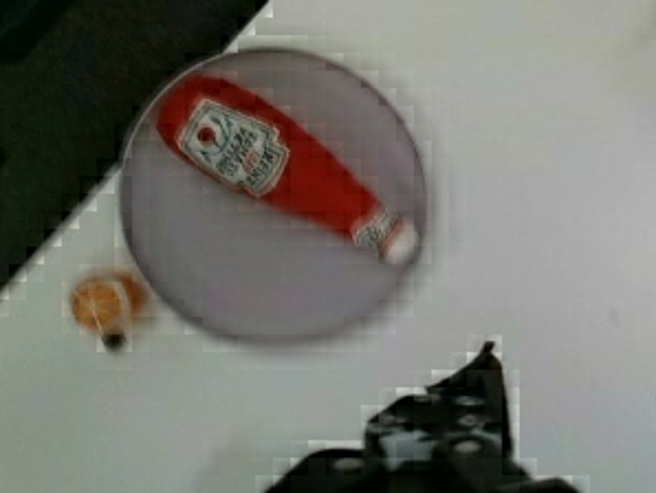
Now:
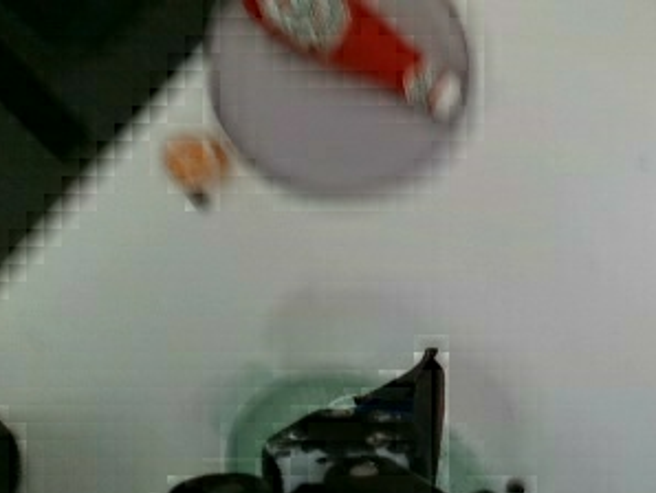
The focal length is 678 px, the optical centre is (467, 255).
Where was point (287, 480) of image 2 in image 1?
on the gripper
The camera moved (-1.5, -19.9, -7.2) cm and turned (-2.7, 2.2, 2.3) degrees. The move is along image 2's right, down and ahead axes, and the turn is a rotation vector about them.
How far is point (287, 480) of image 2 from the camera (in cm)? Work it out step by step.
In image 1: it moves with the camera, so can't triangulate
Estimated depth ≈ 10.5 cm
